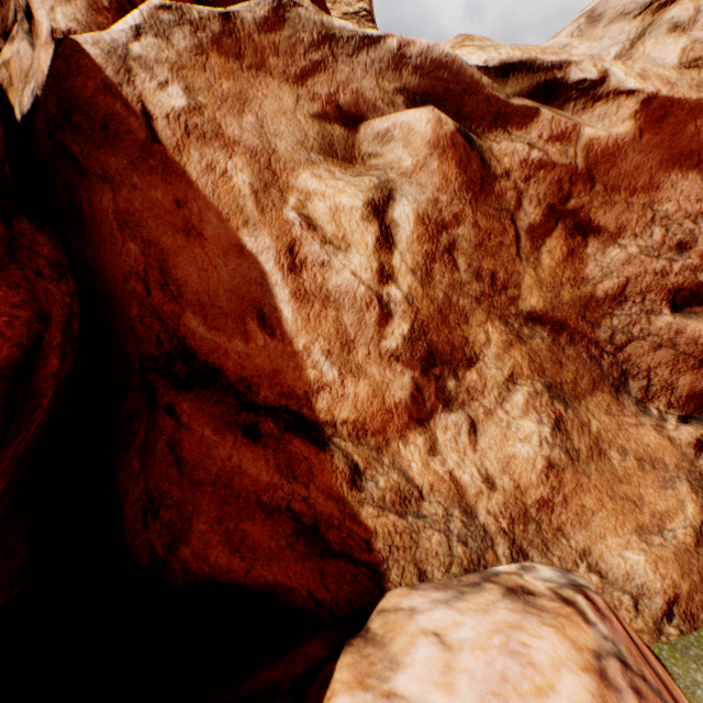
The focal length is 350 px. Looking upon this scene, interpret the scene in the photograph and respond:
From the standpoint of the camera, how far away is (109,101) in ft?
15.0

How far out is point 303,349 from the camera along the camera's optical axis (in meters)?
5.03

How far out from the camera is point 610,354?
6574 millimetres

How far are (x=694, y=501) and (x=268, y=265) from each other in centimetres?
848

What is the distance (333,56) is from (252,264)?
357cm

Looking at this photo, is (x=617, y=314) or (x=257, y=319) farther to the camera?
(x=617, y=314)

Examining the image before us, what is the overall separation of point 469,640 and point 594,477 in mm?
3661

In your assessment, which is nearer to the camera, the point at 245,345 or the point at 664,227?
the point at 245,345

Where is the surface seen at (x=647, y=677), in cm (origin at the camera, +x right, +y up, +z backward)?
(340, -374, -403)

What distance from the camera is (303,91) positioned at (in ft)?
18.3

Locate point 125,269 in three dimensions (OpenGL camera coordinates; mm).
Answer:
(-2922, 1059, -4551)

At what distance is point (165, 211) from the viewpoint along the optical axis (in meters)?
4.71

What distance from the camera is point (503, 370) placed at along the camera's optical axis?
19.1 ft

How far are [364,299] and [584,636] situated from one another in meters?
5.01

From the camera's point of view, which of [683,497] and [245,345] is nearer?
[245,345]

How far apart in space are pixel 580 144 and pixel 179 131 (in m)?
6.18

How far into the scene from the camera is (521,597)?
4711 millimetres

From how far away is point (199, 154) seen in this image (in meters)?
4.87

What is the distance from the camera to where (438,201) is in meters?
5.46

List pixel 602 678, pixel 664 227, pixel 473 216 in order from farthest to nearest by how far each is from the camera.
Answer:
pixel 664 227 → pixel 473 216 → pixel 602 678

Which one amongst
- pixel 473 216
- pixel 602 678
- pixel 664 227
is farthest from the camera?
pixel 664 227

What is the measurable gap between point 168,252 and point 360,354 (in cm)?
296

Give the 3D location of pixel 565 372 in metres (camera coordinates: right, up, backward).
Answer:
(3.81, -0.38, -6.27)
